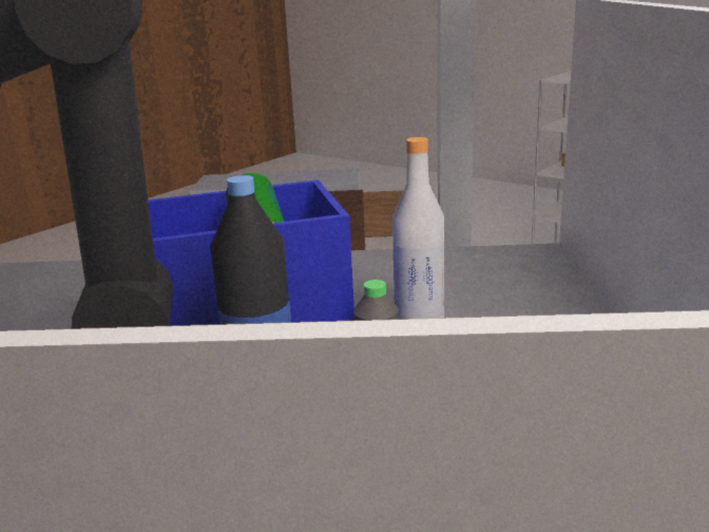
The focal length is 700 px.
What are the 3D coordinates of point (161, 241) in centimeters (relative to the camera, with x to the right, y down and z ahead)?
(-24.8, -3.2, 89.6)

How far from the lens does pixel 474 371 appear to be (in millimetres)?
410

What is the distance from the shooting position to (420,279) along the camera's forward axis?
1.035m

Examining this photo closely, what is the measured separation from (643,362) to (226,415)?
0.245 m

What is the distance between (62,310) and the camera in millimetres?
1232

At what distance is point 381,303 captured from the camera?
954mm

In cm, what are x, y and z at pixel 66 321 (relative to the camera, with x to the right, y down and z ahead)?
(-49.4, 9.5, 119.1)

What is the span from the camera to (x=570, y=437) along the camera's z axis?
16.76 inches

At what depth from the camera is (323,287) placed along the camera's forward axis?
97.9cm

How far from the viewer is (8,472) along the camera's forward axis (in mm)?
445

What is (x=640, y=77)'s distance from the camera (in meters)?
0.975

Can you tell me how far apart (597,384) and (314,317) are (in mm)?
613

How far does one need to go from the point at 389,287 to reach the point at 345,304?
27.7 centimetres

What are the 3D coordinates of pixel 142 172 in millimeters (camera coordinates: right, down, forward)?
(-229, -101, 753)

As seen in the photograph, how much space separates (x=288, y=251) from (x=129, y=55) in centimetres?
33.8

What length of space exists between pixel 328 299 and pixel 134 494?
0.557 metres

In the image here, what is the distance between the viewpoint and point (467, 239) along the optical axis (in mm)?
2620
